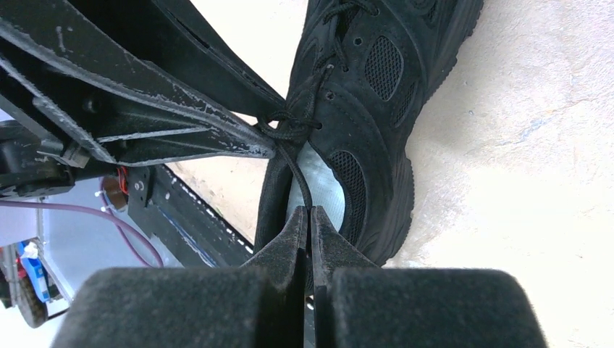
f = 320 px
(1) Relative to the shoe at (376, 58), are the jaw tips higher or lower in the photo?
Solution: lower
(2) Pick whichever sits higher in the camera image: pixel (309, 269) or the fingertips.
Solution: the fingertips
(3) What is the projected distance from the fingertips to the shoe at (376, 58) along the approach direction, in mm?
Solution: 58 millimetres
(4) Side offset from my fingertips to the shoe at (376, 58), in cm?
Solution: 3.2 centimetres to the right
